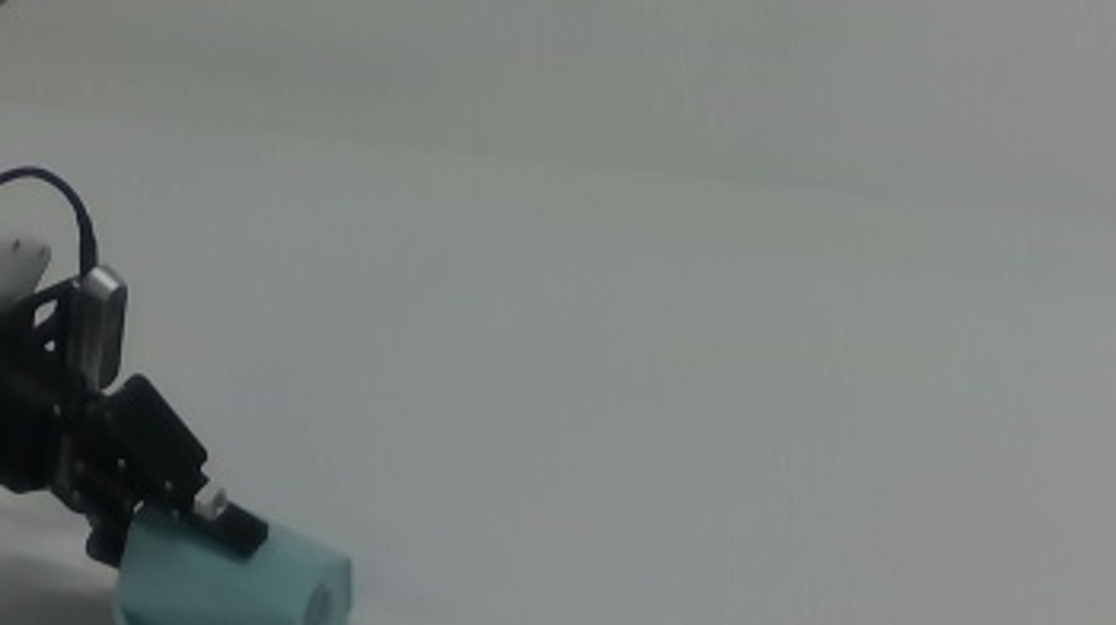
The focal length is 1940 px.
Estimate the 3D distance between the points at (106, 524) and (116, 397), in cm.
10.4
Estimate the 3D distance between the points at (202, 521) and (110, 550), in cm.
8.1
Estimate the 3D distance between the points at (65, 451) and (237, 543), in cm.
10.7
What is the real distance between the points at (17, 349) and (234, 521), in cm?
15.0
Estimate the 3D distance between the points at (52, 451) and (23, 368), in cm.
4.7
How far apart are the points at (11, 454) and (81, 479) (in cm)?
4.2
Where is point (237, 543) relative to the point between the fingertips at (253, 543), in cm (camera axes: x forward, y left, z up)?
-1.4, 0.7, 0.2
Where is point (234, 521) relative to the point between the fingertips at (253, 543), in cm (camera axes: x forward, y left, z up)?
-1.4, 0.8, 1.3
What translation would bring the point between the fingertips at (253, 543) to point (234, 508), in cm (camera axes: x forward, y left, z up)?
-0.6, 0.9, 1.9
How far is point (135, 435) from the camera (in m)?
0.98
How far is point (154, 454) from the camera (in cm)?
97.9
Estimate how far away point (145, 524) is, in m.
1.02
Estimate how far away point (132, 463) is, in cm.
100.3
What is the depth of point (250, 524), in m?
1.00
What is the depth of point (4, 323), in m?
1.06
